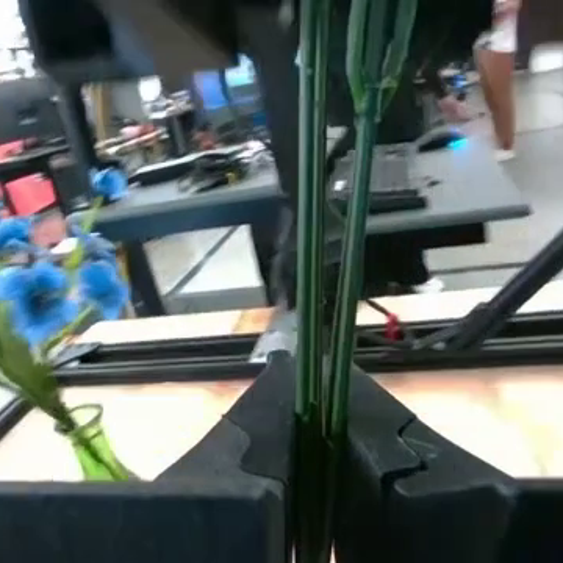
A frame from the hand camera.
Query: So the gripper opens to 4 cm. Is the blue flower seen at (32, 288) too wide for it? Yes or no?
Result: No.
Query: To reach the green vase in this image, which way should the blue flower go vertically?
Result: Down.
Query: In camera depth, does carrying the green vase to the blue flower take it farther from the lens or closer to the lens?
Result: Closer.
